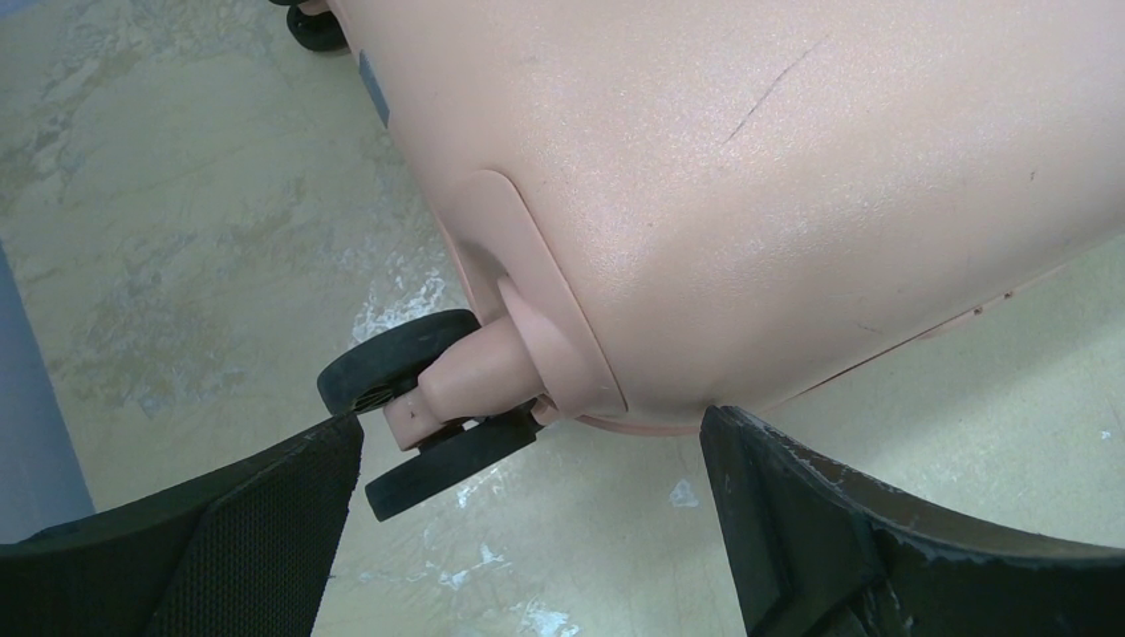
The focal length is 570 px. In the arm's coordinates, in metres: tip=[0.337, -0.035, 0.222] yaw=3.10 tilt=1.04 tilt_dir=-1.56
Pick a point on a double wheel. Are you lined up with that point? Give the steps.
Double wheel: at (369, 377)
Where the gripper would land, going straight down: (541, 415)
Gap right in the picture ≈ -0.041 m
Gap up in the picture ≈ 0.008 m
Picture right, in the arm's axes = (cos(yaw), sin(yaw)) = (cos(3.10), sin(3.10)) = (-0.999, 0.042)
Picture up, in the arm's axes = (-sin(yaw), cos(yaw)) = (-0.042, -0.999)
Move = gap right · picture right + gap up · picture up = -0.041 · (-0.999, 0.042) + 0.008 · (-0.042, -0.999) = (0.041, -0.010) m
Goal = tip + move = (0.337, -0.035) + (0.041, -0.010) = (0.378, -0.045) m
Distance to move = √(0.041² + (-0.010)²) = 0.042 m
Lined up (within 0.02 m)? 0.042 ≥ 0.02, so no
